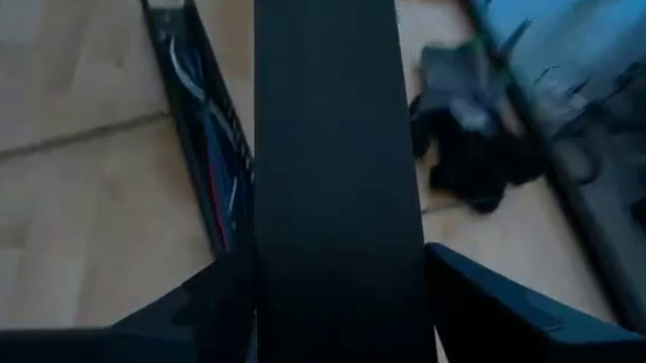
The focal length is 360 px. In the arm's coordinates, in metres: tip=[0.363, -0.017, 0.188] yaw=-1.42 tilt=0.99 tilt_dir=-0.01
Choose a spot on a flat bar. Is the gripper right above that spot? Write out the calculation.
Flat bar: pixel (331, 185)
Where the gripper would land: (338, 257)
Offset right in the picture ≈ -0.008 m
Offset up in the picture ≈ 0.012 m
Picture right, in the arm's axes = (cos(yaw), sin(yaw)) = (cos(-1.42), sin(-1.42)) = (0.150, -0.989)
Picture up, in the arm's axes = (-sin(yaw), cos(yaw)) = (0.989, 0.150)
Move = offset right * picture right + offset up * picture up = -0.008 * (0.150, -0.989) + 0.012 * (0.989, 0.150) = (0.011, 0.010) m
Goal = tip + move = (0.363, -0.017) + (0.011, 0.010) = (0.374, -0.007) m
Distance to move = sqrt(0.011^2 + 0.010^2) = 0.015 m
Lined up (within 0.02 m)? 0.015 < 0.02, so yes
